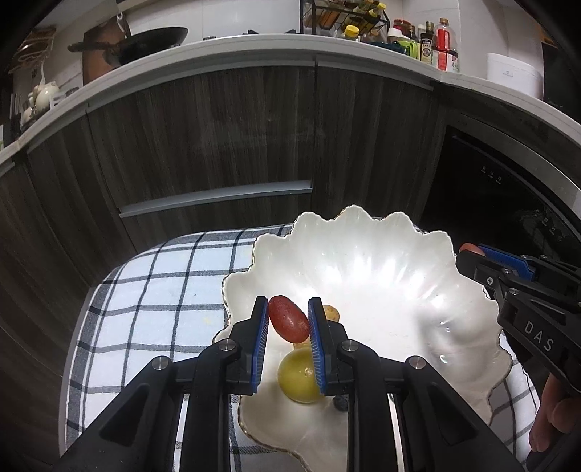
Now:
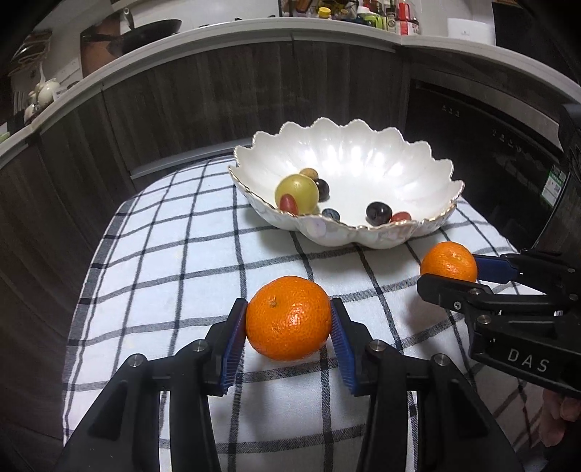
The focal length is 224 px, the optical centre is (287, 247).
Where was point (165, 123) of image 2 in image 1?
[156, 160]
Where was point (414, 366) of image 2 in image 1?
on the gripper
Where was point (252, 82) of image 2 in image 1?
[261, 116]
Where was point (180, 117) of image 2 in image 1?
[173, 154]
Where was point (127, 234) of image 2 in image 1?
[103, 350]
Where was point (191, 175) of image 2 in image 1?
[175, 264]
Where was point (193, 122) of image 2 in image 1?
[189, 161]
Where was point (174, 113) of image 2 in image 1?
[167, 148]
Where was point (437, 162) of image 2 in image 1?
[488, 299]
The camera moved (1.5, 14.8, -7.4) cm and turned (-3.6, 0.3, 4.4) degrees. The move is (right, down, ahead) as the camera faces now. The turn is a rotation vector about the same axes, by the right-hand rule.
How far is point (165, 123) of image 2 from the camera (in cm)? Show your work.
Match in image 1: (156, 160)
Lens distortion: too large to triangulate
Depth by eye ~ 52.4 cm
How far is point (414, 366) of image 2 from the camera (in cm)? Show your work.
Match in image 1: it moves with the camera, so can't triangulate
Depth by eye ~ 6.5 cm
